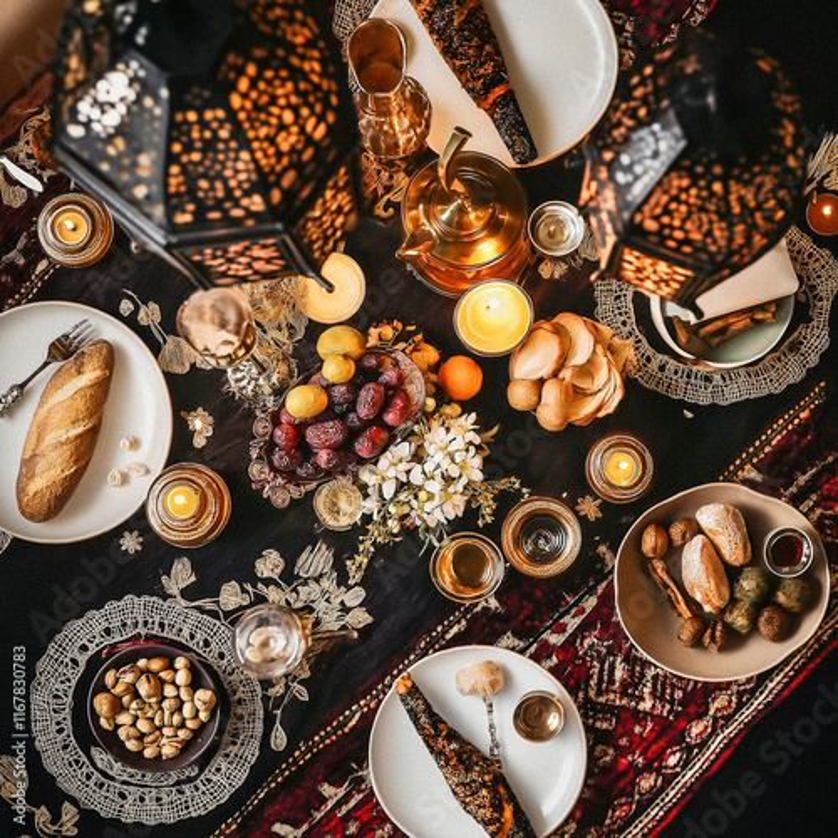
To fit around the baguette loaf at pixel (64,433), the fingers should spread eight centimetres.
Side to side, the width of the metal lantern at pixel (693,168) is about sixteen centimetres.
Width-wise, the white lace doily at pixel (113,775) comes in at twenty-eight centimetres.
